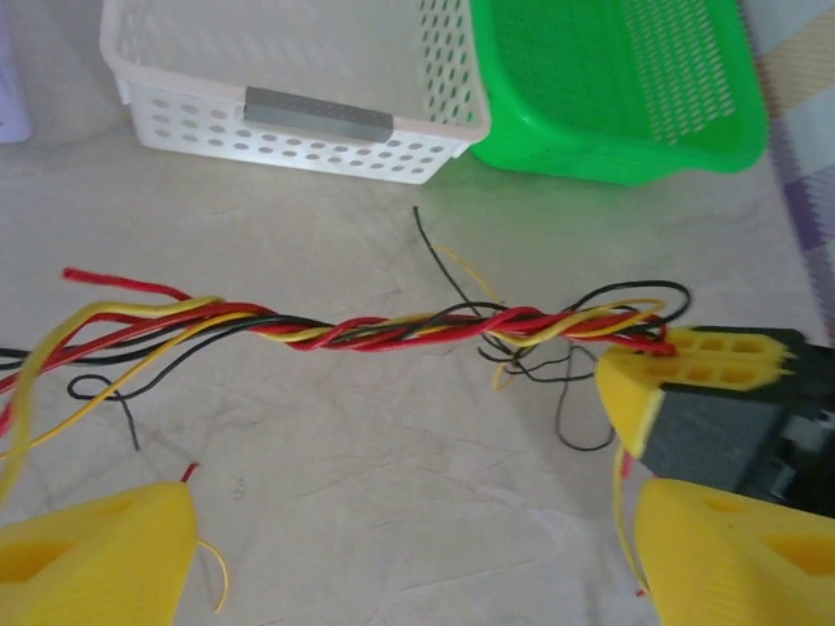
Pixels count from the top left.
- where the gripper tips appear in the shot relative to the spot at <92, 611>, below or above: above
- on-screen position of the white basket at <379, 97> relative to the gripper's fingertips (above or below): above
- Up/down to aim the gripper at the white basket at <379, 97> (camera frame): up
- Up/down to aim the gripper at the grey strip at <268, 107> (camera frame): up
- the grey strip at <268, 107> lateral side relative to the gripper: left
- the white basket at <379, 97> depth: 0.384m
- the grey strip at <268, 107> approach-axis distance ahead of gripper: 0.210m
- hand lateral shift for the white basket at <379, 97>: left 0.023m
